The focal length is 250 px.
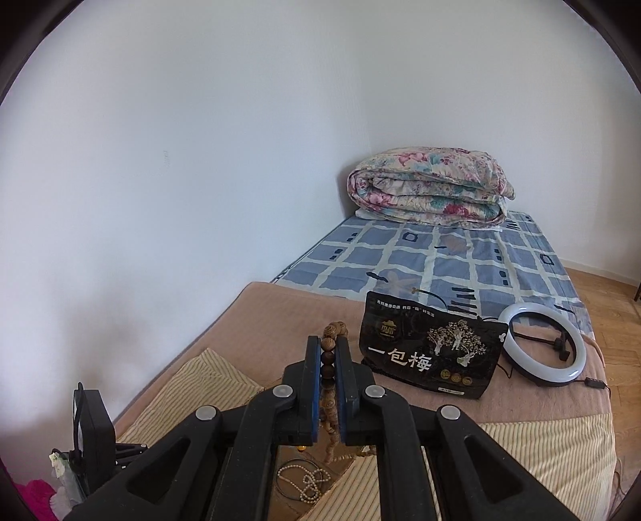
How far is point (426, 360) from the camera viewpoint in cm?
35.6

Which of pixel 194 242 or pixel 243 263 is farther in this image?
pixel 243 263

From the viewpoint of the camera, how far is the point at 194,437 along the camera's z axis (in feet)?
0.16

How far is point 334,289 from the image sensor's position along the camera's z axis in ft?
2.22

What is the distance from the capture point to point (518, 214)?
1042mm

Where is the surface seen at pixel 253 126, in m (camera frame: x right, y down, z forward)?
(-0.196, -0.434, 0.588)

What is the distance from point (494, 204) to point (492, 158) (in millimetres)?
203

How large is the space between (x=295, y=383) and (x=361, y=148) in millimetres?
1405

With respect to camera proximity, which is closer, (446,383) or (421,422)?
(421,422)

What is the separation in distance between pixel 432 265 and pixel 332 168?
1.985 feet

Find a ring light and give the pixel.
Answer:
(541,349)

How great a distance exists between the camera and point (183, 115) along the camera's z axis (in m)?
0.40

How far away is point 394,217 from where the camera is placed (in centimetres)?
104.6

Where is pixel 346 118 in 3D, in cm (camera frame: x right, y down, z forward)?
(11.8, -79.1, 103.4)

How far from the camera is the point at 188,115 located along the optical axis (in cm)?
40.7

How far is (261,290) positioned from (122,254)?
0.39 metres

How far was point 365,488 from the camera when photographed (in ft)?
0.79

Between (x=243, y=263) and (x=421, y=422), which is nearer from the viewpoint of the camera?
(x=421, y=422)
